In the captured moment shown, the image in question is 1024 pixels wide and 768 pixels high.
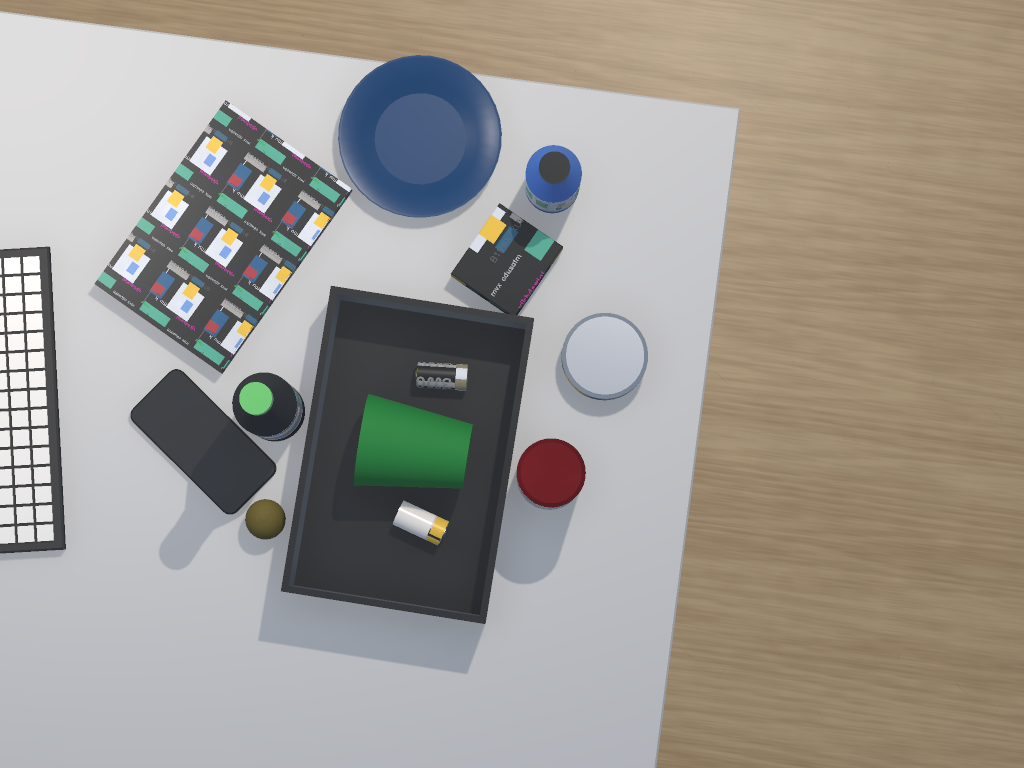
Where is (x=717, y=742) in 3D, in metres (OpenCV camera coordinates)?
(0.245, 0.427, 3.536)

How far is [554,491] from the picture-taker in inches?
111.24

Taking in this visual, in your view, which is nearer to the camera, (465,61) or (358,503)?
(358,503)

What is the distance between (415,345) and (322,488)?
169 millimetres

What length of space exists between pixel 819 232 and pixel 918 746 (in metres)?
0.625

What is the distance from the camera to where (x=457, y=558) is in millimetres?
2940

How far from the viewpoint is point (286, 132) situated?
9.740ft

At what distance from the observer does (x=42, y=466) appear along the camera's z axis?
2.934 m

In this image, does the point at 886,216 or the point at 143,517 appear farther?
the point at 886,216

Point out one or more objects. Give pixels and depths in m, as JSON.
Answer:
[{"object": "plate", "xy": [419, 136], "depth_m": 2.965}]

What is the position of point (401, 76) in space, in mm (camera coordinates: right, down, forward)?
(-110, -306, 2959)

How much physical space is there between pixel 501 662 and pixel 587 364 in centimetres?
30.7

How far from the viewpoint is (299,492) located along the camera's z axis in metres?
2.872

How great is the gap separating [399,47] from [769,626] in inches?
32.51

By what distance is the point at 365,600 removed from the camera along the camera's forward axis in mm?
2866

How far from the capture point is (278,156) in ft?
9.672

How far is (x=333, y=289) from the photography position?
9.462 feet
